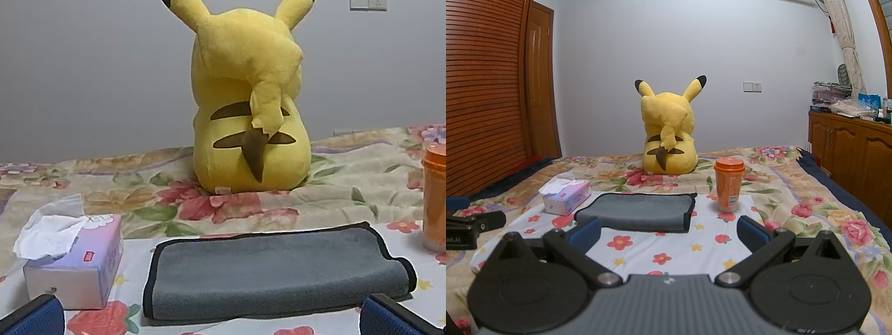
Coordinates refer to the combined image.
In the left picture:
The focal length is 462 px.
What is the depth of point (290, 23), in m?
0.96
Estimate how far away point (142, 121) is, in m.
1.91
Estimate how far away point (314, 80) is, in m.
1.91
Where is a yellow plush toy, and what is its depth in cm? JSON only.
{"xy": [248, 123], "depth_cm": 86.5}
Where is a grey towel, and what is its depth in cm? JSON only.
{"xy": [273, 275], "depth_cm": 53.5}
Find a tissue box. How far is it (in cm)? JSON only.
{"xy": [78, 265], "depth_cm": 49.3}
